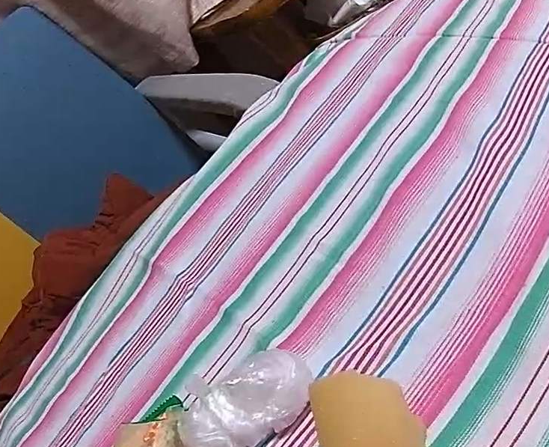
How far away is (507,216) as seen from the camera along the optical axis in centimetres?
23.6

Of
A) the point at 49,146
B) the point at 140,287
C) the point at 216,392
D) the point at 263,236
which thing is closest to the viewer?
the point at 216,392

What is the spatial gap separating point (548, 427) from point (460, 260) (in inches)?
4.07

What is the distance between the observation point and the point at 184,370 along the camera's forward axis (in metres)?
0.302

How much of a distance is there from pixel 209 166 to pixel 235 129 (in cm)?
5.1

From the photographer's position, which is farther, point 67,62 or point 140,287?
point 67,62

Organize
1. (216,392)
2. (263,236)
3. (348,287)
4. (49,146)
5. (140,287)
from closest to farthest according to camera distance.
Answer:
(216,392), (348,287), (263,236), (140,287), (49,146)

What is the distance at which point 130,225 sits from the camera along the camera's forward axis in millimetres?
479

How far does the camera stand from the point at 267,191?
383 millimetres

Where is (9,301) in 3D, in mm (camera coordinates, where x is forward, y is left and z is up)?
(848, 558, -144)

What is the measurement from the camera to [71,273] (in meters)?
0.461

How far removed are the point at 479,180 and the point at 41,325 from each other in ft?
2.326

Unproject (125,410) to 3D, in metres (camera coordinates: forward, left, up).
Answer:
(0.308, 0.110, -0.137)

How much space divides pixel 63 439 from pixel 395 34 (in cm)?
50.1

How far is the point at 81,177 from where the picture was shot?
880 mm

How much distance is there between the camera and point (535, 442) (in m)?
0.152

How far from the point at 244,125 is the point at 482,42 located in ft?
0.810

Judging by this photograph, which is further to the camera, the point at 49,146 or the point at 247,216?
the point at 49,146

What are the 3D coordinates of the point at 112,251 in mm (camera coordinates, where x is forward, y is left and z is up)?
(462, 169, -27)

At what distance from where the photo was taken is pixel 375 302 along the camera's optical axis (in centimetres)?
25.1

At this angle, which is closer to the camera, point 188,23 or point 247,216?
point 247,216

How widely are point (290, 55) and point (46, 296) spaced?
0.640 m

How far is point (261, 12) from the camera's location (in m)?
0.763
